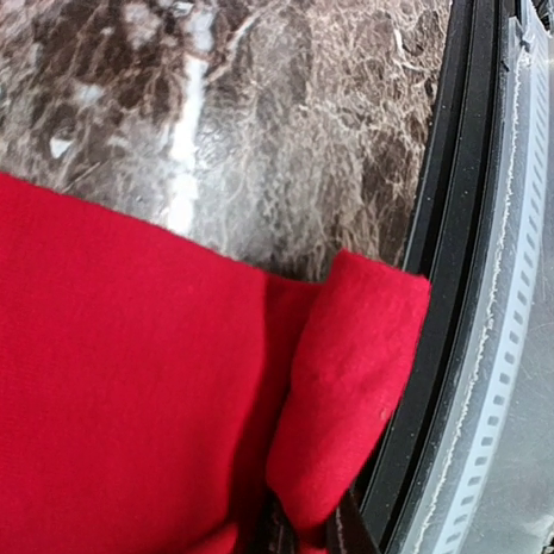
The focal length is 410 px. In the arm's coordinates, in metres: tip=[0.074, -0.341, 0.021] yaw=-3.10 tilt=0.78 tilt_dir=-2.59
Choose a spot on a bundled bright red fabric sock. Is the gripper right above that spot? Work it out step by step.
Bundled bright red fabric sock: at (128, 380)
Where the gripper would land: (279, 483)
Error right in the picture ≈ -0.037 m
Error up in the picture ≈ 0.038 m
Picture right, in the arm's axes = (cos(yaw), sin(yaw)) = (cos(-3.10), sin(-3.10)) = (-0.999, -0.042)
Picture up, in the arm's axes = (-sin(yaw), cos(yaw)) = (0.042, -0.999)
Move = error right · picture right + error up · picture up = -0.037 · (-0.999, -0.042) + 0.038 · (0.042, -0.999) = (0.039, -0.036) m
Target = tip + move = (0.074, -0.341) + (0.039, -0.036) = (0.113, -0.377) m
Length of the move = √(0.039² + (-0.036)²) = 0.053 m
Lined up (within 0.02 m)? 0.053 ≥ 0.02, so no
